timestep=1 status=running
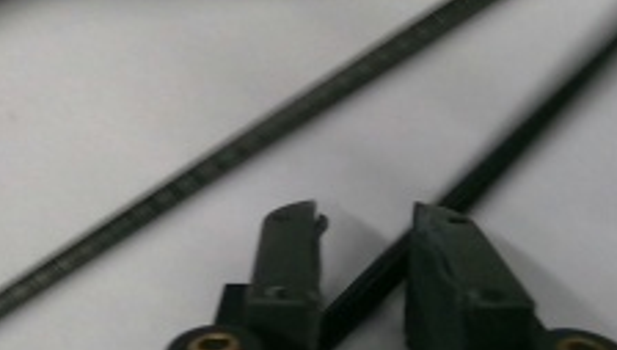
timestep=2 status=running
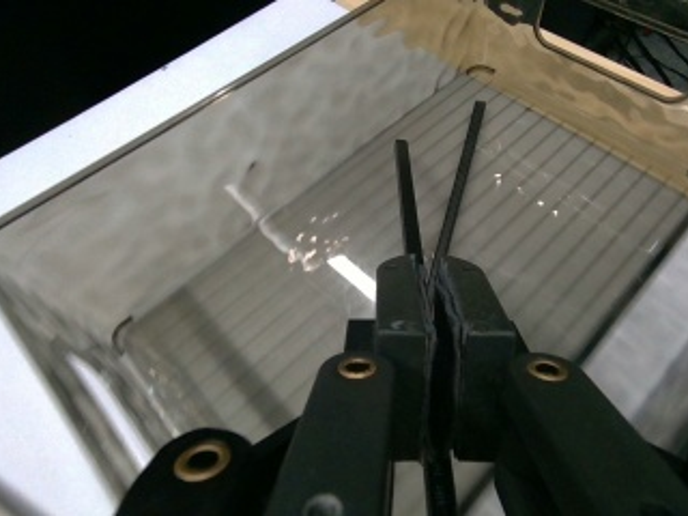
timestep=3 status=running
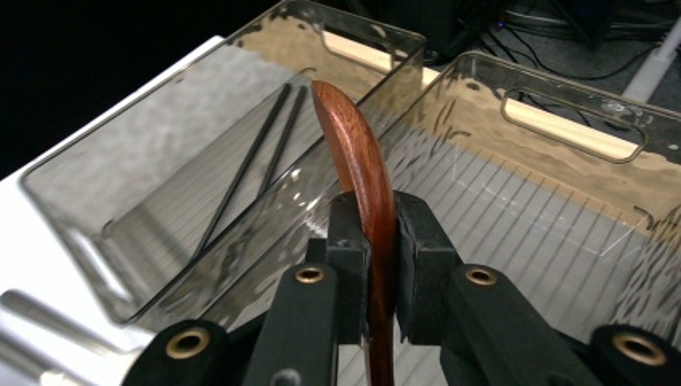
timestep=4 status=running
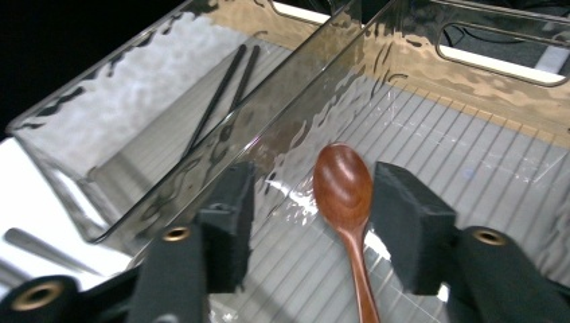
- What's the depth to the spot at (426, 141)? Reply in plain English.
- It's about 8.8 inches away.
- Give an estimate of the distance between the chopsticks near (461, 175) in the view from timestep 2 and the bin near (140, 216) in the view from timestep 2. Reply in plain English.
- ~5.9 inches
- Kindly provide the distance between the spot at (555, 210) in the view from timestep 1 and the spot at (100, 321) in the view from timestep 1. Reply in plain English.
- Around 3.4 inches.
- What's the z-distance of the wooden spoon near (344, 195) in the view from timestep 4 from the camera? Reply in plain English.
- Approximately 7.7 inches.
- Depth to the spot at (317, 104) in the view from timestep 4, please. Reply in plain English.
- The depth is 7.9 inches.
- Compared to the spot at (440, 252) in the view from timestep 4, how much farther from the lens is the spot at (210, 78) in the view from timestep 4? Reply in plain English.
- That's about 10.0 inches.
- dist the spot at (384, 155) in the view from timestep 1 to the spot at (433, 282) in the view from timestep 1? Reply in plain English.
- It comes to 1.8 inches.
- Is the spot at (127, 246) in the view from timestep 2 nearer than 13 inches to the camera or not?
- yep
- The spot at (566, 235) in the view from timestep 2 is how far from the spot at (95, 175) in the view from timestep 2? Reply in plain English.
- About 7.7 inches, straight-line.
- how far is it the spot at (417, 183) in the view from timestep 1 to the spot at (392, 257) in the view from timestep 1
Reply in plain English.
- About 0.6 inches, straight-line.
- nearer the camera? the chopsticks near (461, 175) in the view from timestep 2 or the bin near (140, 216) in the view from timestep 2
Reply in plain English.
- The closer one is the bin.
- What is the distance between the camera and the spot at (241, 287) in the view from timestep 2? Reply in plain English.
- Looks like 8.7 inches.
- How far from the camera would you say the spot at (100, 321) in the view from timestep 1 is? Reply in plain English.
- The camera is 4.3 inches from the spot at (100, 321) in the view from timestep 1.
